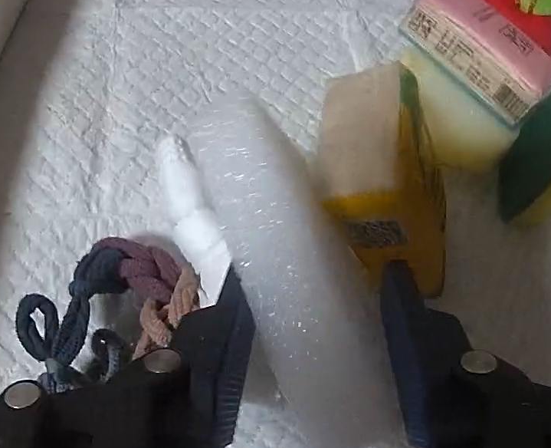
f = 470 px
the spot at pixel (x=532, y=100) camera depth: 17.6 cm.
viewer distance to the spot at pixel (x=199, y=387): 8.0 cm.
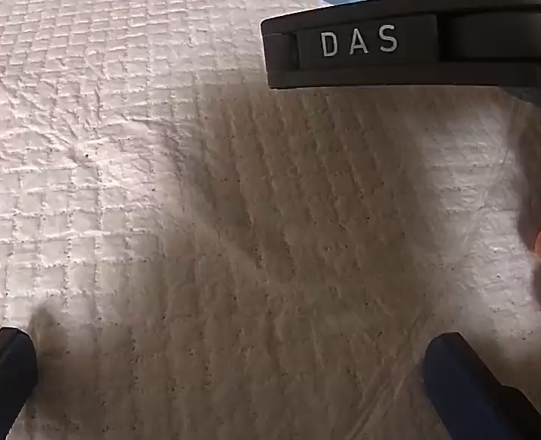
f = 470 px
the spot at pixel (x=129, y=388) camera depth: 10.4 cm.
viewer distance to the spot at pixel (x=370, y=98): 16.6 cm.
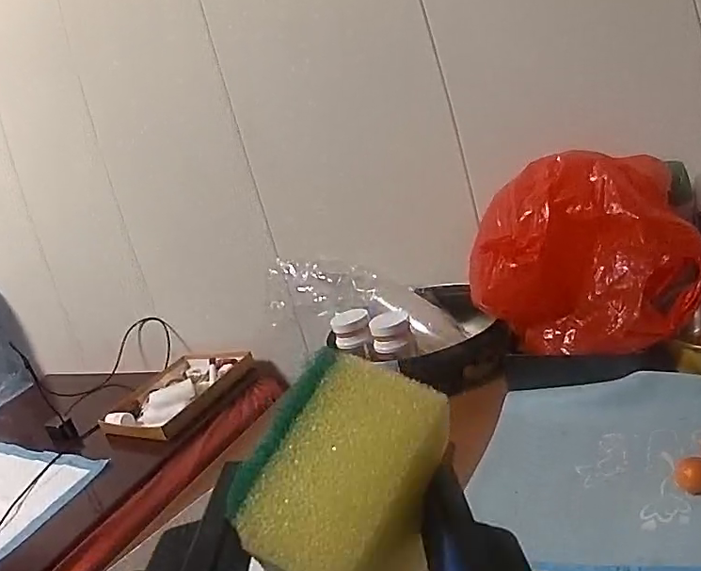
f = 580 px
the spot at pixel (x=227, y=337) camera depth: 122.3 cm.
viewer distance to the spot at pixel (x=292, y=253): 106.1 cm.
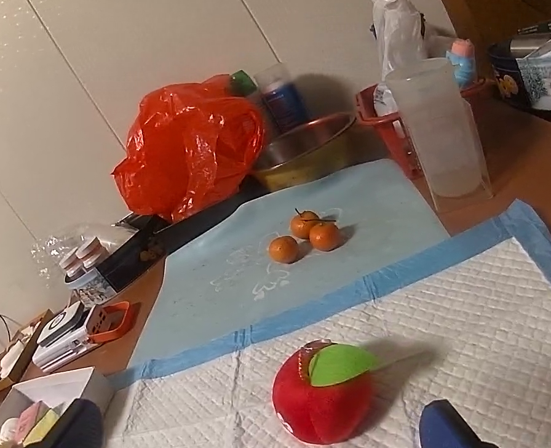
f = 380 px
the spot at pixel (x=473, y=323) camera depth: 24.0 cm.
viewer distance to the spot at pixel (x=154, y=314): 50.2 cm.
